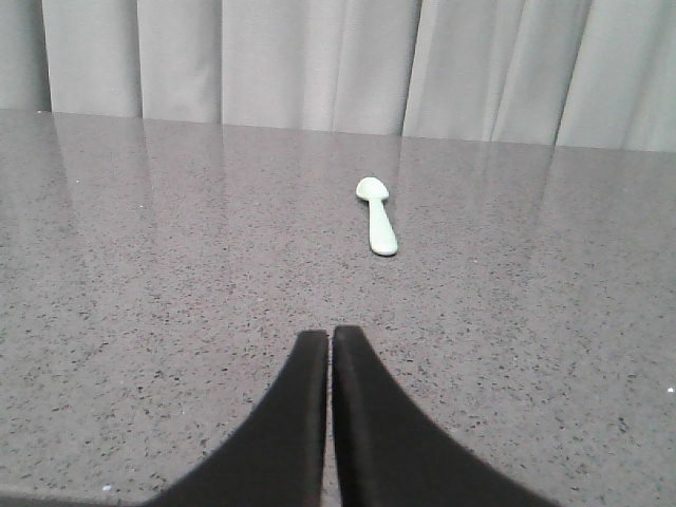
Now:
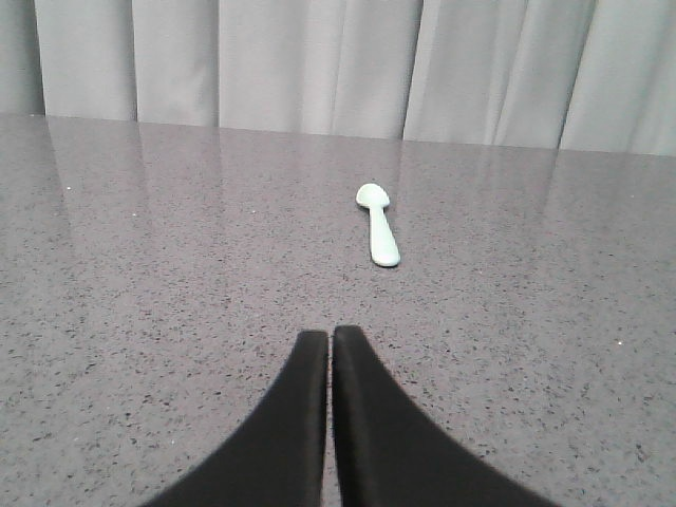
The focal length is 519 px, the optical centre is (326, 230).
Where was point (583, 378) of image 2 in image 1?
[571, 358]
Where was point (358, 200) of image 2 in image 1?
[358, 193]
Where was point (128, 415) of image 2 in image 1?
[140, 389]
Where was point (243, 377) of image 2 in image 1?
[248, 355]
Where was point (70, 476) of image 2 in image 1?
[87, 442]
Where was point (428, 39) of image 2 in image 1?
[427, 37]
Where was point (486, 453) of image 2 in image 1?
[477, 424]
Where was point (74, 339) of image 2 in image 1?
[87, 320]
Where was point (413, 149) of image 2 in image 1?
[412, 145]
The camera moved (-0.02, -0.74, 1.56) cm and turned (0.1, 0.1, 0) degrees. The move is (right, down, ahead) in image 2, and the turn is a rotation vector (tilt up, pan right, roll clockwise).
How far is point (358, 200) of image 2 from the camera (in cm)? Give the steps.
Same point in image 1: (358, 193)
Lens distortion: small
Without the rotation = (358, 193) rotated by (-0.1, -0.1, 0) degrees = (357, 194)
Parallax in y = 194 - 200 = -6 px, too small to triangulate
Estimated depth ≈ 51.2 cm
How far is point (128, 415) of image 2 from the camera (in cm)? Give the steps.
Same point in image 1: (140, 389)
Lens distortion: small
Without the rotation = (140, 389) rotated by (-0.1, -0.1, 0) degrees = (139, 390)
Parallax in y = 390 - 415 = -25 px
Pixels from centre = 390 - 230 = 160 px
Depth = (focal length × move down - pixels from centre × move ahead) / parallax = (519 × (-0.74) - 160 × 1.56) / (-25) = (-384.06 - 249.6) / (-25) = -633.66 / (-25) = 25.3 cm
